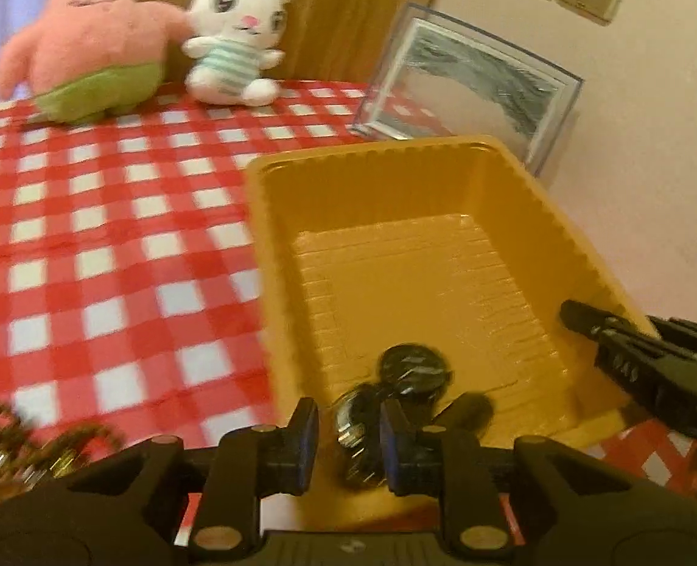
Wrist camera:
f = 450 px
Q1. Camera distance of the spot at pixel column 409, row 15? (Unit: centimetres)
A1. 44.6 cm.

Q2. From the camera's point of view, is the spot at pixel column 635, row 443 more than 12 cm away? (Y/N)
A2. Y.

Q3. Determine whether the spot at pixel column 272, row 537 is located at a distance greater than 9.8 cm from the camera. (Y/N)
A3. N.

